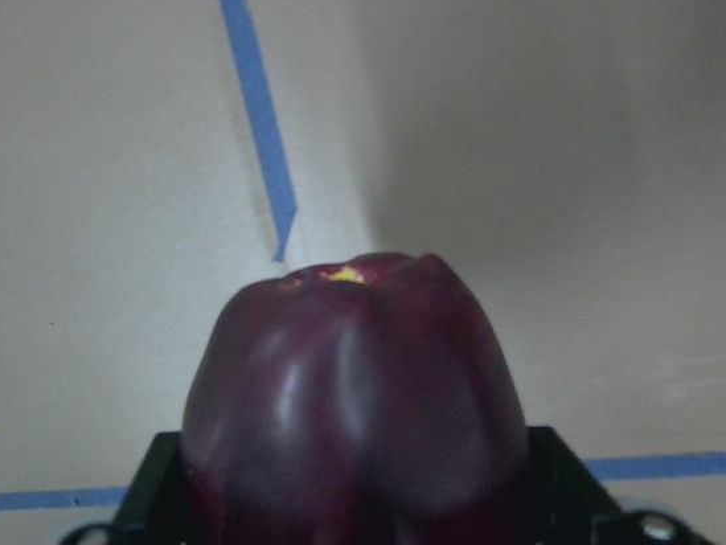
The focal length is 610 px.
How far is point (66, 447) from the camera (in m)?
0.284
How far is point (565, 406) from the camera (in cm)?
22.0
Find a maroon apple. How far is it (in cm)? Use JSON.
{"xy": [353, 416], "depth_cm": 11.6}
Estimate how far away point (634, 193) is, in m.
0.193
